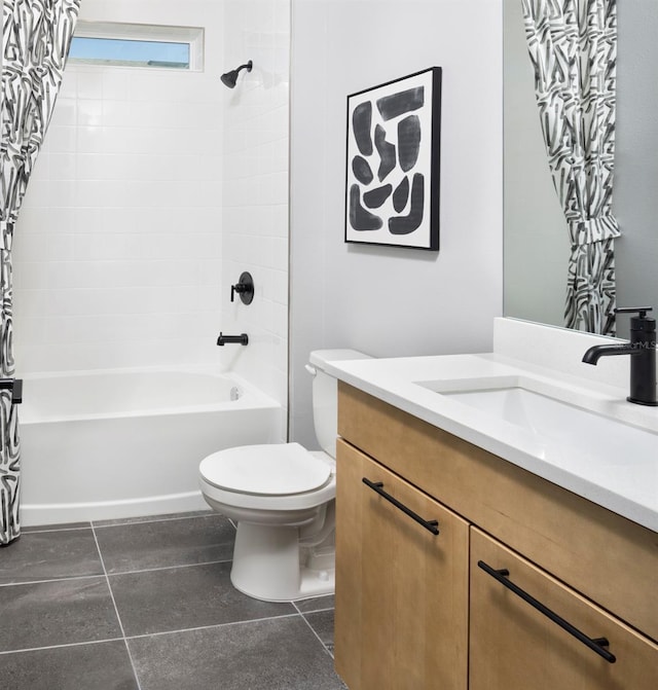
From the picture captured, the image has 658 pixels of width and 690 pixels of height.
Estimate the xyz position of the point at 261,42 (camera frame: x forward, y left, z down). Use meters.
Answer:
(3.76, 0.31, -1.39)

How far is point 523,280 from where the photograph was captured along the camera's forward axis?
216cm

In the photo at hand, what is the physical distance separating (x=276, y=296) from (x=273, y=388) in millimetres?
420

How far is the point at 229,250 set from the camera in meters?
4.39

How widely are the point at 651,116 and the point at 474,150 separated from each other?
28.5 inches

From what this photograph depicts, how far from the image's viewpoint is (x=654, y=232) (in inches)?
67.2

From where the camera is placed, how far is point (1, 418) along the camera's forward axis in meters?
3.08

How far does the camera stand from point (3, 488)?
10.3 feet

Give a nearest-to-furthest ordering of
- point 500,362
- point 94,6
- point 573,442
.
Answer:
point 573,442 → point 500,362 → point 94,6

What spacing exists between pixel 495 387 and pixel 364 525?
445 mm

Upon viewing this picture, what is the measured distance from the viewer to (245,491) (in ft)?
8.48

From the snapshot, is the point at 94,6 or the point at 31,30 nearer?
the point at 31,30

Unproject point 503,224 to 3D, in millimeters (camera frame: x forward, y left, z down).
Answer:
(2248, -480, -331)

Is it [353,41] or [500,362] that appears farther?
[353,41]

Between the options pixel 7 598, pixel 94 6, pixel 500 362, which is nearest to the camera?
pixel 500 362

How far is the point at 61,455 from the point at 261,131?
5.63 ft

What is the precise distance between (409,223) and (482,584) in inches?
60.6

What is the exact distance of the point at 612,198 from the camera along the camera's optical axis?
182 cm

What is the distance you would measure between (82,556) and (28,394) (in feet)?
4.29

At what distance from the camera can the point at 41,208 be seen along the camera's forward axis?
419 centimetres

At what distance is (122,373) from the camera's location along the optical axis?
14.2ft

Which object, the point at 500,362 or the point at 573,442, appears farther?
the point at 500,362

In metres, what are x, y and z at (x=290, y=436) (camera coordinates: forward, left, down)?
(3.54, 0.17, 0.40)
